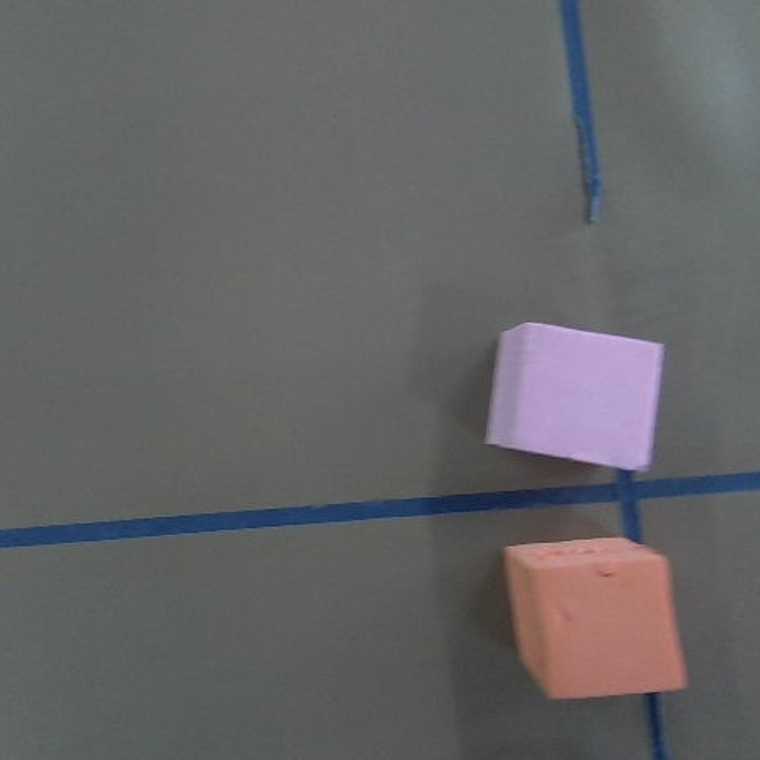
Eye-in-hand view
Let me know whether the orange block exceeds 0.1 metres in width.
no
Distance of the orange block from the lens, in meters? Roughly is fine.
0.33 metres
